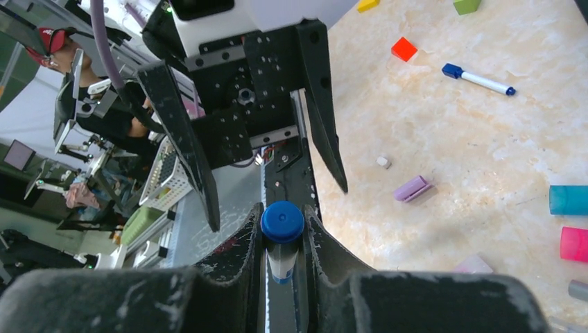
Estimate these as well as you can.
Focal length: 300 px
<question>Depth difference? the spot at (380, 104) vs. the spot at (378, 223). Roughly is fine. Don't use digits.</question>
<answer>Ninety-nine millimetres</answer>
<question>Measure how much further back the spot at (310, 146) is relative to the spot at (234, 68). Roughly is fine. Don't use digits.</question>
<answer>Three hundred forty-eight millimetres</answer>
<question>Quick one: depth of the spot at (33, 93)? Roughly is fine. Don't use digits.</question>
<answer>Two thousand eight hundred nine millimetres</answer>
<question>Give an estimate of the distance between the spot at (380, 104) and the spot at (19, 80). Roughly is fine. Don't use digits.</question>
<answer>Three thousand five hundred forty-seven millimetres</answer>
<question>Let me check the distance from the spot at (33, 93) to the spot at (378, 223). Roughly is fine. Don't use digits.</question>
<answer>Three thousand six hundred twenty-three millimetres</answer>
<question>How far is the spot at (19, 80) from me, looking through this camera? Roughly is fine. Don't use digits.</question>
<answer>Two thousand seven hundred twenty-four millimetres</answer>
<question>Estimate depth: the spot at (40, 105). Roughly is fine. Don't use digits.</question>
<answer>Two thousand eight hundred seventy-five millimetres</answer>
